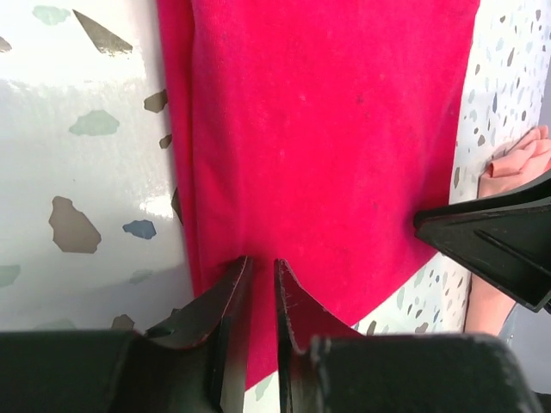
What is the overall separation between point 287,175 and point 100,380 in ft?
0.429

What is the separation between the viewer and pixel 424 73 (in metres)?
0.220

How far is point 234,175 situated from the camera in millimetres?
130

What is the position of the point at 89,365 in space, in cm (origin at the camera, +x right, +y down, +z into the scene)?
(-1.8, 1.5, 3.1)

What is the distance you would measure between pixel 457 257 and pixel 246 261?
0.156 m

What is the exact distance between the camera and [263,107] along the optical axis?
0.139 m

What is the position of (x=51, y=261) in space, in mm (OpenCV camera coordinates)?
(-71, 16, 102)

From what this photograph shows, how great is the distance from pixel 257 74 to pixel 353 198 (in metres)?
0.092

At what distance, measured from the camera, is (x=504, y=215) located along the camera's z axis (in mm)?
206

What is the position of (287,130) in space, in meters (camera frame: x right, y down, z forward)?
(0.003, -0.035, 0.151)

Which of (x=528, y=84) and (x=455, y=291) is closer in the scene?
(x=455, y=291)

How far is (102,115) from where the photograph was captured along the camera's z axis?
0.104 m

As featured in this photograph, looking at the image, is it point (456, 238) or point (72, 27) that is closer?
point (72, 27)

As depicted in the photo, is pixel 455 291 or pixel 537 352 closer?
pixel 455 291

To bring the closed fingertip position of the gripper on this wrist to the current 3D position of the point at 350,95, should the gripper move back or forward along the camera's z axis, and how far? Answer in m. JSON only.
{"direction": "forward", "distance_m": 0.027}

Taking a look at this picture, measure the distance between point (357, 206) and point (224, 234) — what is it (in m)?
0.093

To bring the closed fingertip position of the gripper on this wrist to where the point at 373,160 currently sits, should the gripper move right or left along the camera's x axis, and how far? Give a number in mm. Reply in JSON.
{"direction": "right", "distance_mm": 63}

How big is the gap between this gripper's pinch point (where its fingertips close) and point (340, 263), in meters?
0.066

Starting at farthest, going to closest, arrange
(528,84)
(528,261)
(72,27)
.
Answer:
1. (528,84)
2. (528,261)
3. (72,27)

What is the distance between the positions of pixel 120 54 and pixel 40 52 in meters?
0.021

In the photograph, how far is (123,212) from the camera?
11.4 centimetres

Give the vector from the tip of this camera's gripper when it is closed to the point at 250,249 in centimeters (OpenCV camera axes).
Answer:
(-0.5, -0.7, 0.0)

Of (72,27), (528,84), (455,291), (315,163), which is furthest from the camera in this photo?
(528,84)

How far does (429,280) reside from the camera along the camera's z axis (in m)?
0.320

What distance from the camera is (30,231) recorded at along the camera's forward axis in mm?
97

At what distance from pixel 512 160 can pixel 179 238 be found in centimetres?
38.5

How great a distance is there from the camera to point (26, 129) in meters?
0.092
